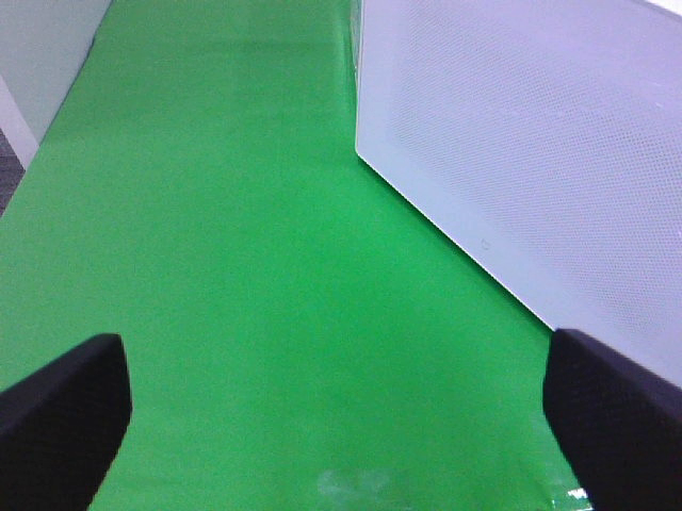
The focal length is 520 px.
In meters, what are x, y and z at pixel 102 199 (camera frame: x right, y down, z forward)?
(-0.227, -0.031, 0.509)

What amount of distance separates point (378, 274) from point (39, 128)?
413 mm

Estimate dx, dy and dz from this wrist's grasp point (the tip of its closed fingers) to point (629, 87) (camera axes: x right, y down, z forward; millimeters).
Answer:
(150, -106, 153)

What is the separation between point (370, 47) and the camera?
0.447 meters

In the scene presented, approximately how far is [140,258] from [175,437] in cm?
16.8

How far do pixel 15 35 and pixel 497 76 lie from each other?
48.9cm

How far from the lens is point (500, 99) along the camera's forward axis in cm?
34.9

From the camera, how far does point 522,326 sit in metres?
0.410

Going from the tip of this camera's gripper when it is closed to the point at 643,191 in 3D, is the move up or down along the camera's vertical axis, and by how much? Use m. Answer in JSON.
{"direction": "up", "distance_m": 0.054}

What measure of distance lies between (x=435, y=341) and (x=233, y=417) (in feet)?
0.515

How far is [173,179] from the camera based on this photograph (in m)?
0.528

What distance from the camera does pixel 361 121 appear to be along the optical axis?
508 millimetres

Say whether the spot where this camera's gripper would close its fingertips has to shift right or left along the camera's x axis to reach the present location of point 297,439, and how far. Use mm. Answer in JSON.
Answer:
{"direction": "left", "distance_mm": 27}

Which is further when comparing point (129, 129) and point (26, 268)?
point (129, 129)

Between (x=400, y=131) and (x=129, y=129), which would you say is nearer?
(x=400, y=131)

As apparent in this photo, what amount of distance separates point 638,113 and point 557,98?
0.161 feet

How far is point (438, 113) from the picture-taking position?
407 millimetres

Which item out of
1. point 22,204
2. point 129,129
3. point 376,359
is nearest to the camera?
point 376,359

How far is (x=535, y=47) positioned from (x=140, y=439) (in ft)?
1.157

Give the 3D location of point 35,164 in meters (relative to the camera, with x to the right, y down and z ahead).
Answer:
(-0.312, -0.070, 0.546)

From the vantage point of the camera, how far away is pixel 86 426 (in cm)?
10.1

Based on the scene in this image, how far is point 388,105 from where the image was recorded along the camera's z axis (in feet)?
1.520

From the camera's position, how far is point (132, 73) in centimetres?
65.9

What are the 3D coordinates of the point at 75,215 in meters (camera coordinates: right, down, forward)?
(-0.246, -0.016, 0.495)

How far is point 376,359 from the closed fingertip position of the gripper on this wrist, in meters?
0.280

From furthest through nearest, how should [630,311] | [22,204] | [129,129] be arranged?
[129,129] → [22,204] → [630,311]
